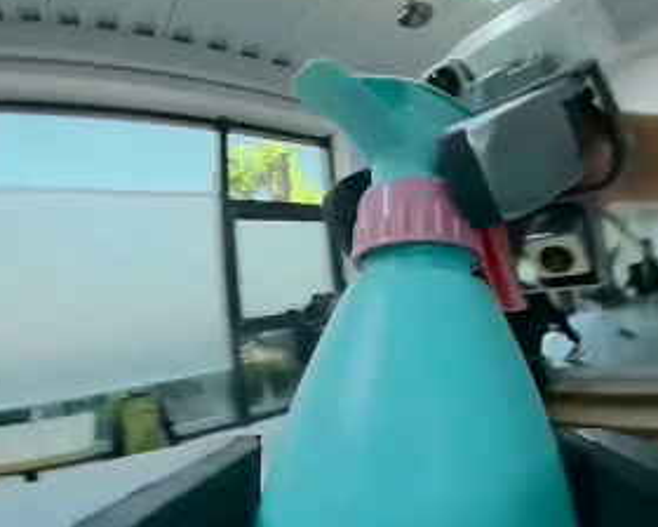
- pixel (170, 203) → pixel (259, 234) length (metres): 0.66
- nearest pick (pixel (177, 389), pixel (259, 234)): pixel (177, 389)
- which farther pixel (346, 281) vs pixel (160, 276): pixel (346, 281)
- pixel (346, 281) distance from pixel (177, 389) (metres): 1.51
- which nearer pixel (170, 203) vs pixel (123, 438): pixel (123, 438)
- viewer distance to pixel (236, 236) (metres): 2.58
